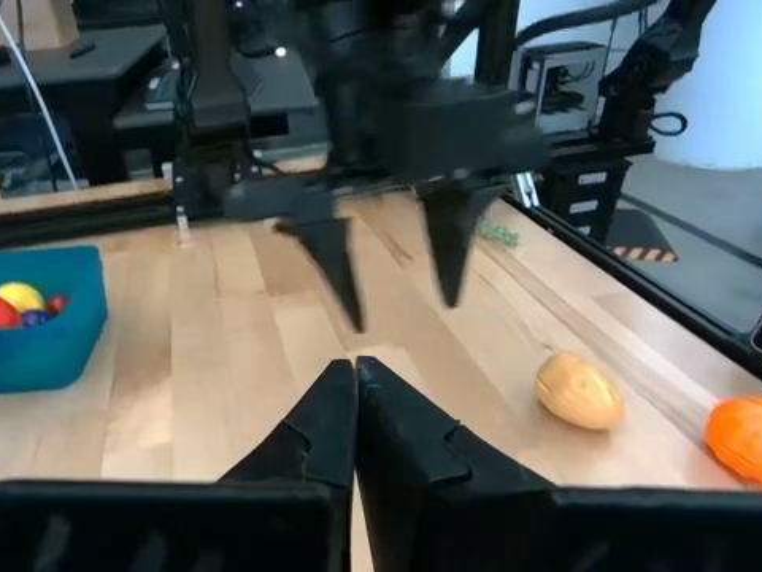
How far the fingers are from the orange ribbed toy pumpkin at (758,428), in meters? My estimate: 0.315 meters.
